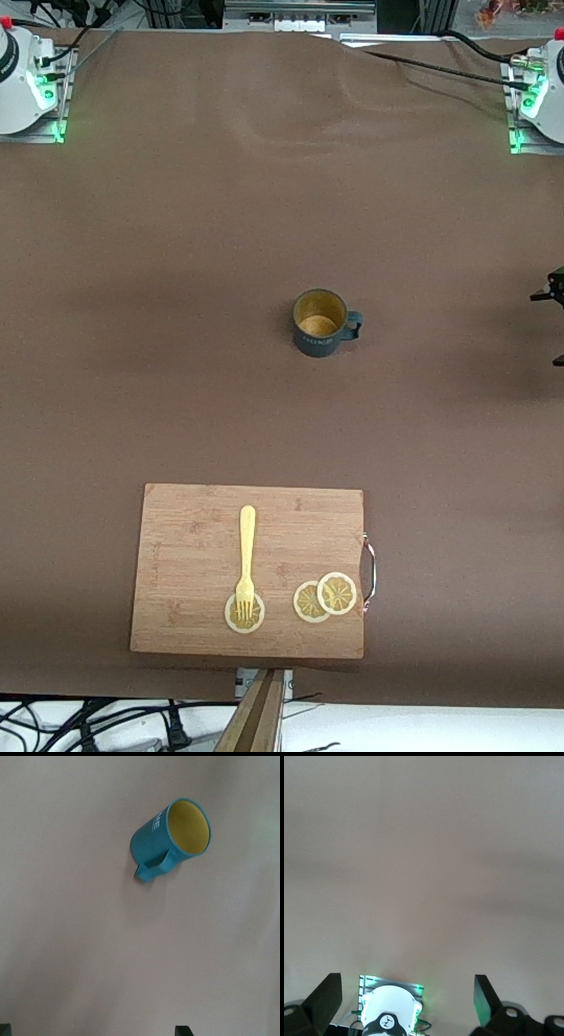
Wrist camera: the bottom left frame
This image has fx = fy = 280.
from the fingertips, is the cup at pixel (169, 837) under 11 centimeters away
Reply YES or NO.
NO
